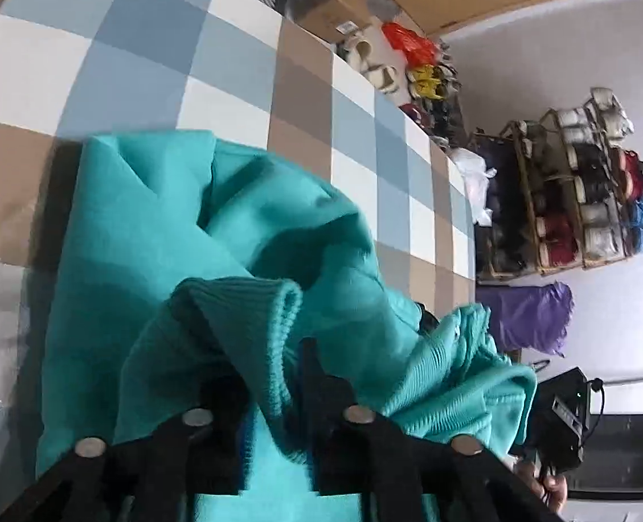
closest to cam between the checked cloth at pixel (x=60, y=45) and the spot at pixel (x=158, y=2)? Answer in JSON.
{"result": "checked cloth at pixel (x=60, y=45)"}

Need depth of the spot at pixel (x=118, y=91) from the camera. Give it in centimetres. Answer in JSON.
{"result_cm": 13.1}

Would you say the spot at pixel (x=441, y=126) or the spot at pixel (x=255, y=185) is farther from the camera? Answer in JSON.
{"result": "spot at pixel (x=441, y=126)"}

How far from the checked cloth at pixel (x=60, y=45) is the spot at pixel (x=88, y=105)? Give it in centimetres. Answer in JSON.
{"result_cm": 3.8}

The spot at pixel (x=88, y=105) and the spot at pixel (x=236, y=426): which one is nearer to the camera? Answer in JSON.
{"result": "spot at pixel (x=236, y=426)"}

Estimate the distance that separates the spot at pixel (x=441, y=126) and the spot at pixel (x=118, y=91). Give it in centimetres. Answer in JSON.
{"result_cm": 136.8}

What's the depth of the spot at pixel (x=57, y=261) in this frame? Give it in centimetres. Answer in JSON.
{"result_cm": 11.0}

